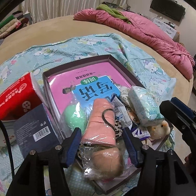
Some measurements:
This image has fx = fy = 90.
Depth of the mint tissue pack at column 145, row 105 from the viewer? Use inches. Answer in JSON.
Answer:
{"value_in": 5.3}
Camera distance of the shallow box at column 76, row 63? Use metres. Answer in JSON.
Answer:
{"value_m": 0.257}
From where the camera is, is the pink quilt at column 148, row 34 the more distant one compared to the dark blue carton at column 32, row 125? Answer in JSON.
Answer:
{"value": true}
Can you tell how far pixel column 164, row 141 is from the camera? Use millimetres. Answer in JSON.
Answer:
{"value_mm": 156}
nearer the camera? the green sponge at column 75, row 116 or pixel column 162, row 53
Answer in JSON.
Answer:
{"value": "green sponge at column 75, row 116"}
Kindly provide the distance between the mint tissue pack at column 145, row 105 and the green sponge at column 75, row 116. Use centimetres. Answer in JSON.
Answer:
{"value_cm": 11.8}
